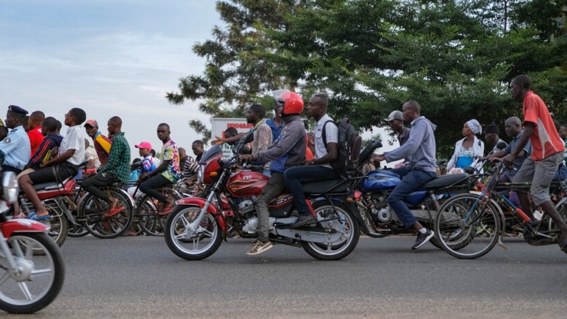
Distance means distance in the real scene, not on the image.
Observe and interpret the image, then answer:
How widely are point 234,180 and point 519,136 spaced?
11.9 ft

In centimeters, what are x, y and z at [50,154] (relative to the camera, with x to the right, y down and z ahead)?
(-304, -7, 1053)

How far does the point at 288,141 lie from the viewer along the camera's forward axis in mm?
9233

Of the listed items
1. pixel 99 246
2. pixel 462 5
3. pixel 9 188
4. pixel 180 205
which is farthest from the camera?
pixel 462 5

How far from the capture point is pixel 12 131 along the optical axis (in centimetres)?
1046

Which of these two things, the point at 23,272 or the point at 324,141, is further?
the point at 324,141

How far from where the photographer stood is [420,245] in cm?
989

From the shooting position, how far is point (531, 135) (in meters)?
8.83

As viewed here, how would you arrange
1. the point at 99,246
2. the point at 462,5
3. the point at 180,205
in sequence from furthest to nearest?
the point at 462,5 > the point at 99,246 > the point at 180,205

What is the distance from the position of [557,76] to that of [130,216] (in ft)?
53.1

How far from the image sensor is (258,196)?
9.12 metres

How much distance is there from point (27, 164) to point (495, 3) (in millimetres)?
20262

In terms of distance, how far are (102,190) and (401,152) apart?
4777 millimetres

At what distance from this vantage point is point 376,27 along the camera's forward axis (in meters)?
28.2

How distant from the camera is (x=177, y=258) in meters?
9.60

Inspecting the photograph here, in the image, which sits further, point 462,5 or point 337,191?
point 462,5

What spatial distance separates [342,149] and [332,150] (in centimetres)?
17

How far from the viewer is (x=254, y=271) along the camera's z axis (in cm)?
858

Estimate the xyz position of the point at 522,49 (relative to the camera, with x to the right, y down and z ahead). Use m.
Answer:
(7.60, -3.48, 25.29)

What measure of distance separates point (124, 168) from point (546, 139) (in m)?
6.35

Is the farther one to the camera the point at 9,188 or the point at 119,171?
the point at 119,171

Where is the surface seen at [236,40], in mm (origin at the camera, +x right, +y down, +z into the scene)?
(-2430, -6202, 41706)

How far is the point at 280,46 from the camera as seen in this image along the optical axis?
30891mm
